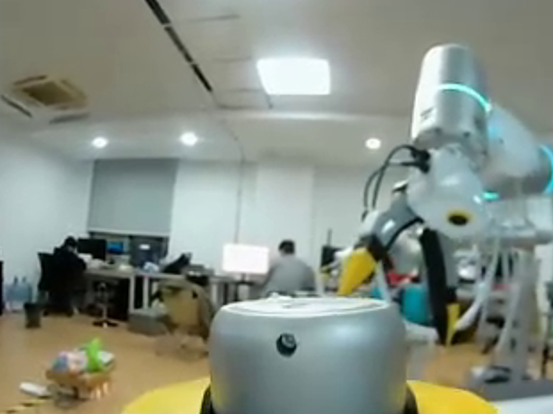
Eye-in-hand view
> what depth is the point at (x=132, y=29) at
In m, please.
Depth: 2.541 m.
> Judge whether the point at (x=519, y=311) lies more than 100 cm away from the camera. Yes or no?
yes
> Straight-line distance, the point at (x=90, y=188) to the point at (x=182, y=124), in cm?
About 225.5 cm, straight-line.
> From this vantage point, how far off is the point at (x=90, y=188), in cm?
546.6 cm or so.
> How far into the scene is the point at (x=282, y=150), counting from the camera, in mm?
The point at (x=282, y=150) sits about 5019 mm away.
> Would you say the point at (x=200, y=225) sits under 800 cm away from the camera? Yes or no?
yes
